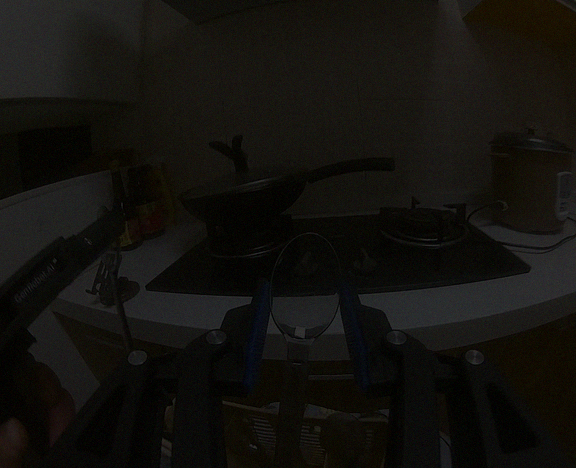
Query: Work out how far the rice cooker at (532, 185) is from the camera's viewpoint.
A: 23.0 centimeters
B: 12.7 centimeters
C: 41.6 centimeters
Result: C: 41.6 centimeters
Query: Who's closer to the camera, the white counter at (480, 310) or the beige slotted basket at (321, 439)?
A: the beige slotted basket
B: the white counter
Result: A: the beige slotted basket
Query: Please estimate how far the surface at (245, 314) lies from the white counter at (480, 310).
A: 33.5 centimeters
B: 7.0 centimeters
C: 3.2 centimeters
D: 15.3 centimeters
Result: A: 33.5 centimeters
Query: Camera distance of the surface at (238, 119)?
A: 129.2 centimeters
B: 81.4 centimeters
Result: B: 81.4 centimeters
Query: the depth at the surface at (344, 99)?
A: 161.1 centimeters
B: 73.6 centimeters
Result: B: 73.6 centimeters
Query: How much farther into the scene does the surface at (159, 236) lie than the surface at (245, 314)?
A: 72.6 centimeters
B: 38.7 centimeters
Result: A: 72.6 centimeters
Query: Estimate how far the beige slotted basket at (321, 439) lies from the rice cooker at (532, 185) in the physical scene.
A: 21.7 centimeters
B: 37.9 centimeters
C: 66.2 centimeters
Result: C: 66.2 centimeters
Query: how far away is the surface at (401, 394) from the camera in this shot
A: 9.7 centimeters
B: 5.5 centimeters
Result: B: 5.5 centimeters
